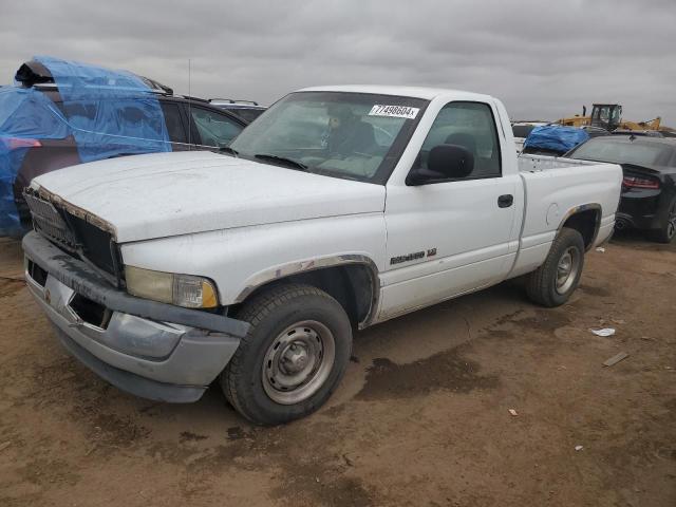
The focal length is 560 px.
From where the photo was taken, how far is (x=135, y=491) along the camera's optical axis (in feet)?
8.29

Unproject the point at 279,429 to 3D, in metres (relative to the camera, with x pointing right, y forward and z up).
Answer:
(-0.32, 3.07, -0.97)

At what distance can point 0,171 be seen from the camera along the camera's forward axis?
16.8 ft

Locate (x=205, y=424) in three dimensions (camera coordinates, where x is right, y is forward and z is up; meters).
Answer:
(-0.74, 3.09, -0.95)

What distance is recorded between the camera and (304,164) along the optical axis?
3576mm

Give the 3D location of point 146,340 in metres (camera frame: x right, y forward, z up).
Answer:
(-0.87, 2.53, -0.40)

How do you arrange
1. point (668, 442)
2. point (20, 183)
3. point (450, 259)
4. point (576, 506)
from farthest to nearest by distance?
point (20, 183) → point (450, 259) → point (668, 442) → point (576, 506)

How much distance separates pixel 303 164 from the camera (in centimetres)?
357

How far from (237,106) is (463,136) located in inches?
272

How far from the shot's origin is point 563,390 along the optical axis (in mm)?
3777

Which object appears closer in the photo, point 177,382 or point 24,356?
point 177,382

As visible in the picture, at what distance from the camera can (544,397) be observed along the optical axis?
12.0ft

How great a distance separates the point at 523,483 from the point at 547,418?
0.72 m

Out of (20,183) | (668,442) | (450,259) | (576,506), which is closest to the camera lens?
(576,506)

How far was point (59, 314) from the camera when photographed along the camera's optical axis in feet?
9.50

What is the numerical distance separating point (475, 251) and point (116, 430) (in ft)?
8.58

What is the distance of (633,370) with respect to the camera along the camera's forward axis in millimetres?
4156

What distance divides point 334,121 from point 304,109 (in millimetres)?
391

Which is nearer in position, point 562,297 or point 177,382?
point 177,382

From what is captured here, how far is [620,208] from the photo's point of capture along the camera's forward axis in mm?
8586

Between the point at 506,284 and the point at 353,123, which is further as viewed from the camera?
the point at 506,284

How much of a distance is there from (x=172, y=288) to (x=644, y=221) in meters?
8.06

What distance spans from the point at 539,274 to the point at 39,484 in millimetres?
4245
